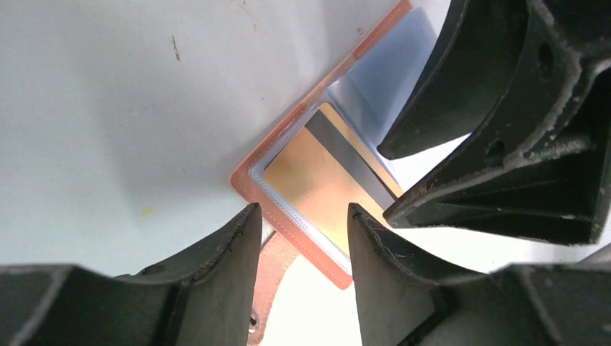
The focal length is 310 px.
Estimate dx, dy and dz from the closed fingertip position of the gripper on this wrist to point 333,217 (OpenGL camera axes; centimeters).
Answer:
(1.7, -0.8, -3.4)

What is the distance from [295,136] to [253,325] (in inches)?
4.23

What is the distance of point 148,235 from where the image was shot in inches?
5.59

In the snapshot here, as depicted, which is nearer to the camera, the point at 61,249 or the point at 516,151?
the point at 516,151

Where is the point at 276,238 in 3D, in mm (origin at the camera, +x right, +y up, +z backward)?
(-17, -36, -172)

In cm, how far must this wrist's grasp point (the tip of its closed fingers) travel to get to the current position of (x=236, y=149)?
4.6

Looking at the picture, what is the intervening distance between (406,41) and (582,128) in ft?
0.469

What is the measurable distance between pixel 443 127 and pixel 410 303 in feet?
0.406

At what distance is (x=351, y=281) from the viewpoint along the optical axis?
0.653ft

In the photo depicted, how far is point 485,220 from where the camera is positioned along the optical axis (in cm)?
13.5

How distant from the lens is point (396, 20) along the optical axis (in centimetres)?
19.4

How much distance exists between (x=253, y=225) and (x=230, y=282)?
0.038 metres

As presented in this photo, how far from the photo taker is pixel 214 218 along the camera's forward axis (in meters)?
0.155

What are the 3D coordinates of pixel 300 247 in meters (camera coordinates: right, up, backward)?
(-0.004, -0.043, -0.180)

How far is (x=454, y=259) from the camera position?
252 millimetres

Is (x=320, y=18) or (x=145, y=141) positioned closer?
(x=145, y=141)

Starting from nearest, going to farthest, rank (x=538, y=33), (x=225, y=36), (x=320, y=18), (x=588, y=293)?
(x=588, y=293), (x=538, y=33), (x=225, y=36), (x=320, y=18)

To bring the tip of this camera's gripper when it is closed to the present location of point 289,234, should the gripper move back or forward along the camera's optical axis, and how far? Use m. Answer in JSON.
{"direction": "forward", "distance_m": 0.025}

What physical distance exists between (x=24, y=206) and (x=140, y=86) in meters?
0.065

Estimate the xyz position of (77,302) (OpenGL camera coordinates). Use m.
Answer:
(-0.026, -0.015, -0.035)

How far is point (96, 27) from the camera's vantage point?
4.86 inches

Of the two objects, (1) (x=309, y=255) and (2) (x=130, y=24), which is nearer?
(2) (x=130, y=24)

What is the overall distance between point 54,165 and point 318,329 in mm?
165

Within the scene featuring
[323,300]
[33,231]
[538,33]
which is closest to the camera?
[538,33]

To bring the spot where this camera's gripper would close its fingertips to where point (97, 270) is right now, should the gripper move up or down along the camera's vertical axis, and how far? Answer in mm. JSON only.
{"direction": "down", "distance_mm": 25}

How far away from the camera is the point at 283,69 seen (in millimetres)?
163

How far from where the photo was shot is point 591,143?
0.080 meters
